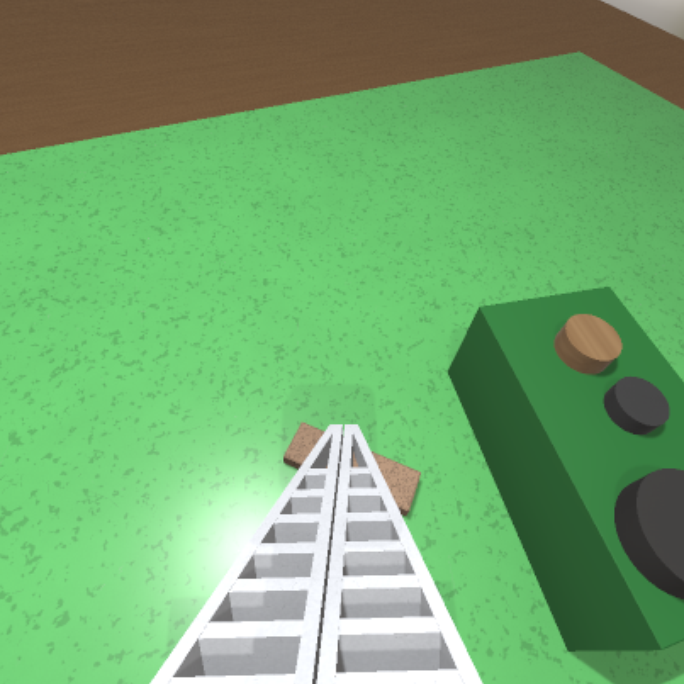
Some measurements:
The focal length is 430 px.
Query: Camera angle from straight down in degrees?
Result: 35 degrees
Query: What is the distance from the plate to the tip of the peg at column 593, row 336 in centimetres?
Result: 1.2 cm
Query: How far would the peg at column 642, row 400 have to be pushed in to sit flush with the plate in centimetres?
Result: 0.9 cm
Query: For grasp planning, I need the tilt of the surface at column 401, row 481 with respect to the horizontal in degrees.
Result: 0 degrees
